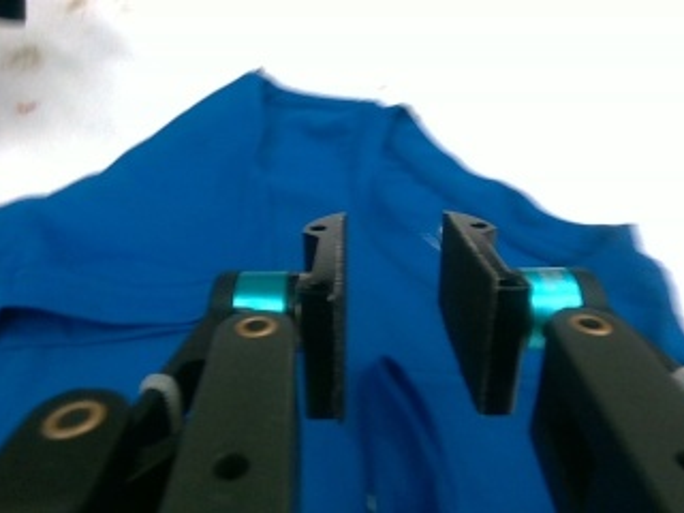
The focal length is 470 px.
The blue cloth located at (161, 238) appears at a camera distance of 21.0 cm.
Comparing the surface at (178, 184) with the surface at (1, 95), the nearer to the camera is the surface at (178, 184).
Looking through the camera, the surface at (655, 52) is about 27.3 cm away.
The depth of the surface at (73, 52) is 30.2 cm.
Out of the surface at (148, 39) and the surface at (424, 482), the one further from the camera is the surface at (148, 39).
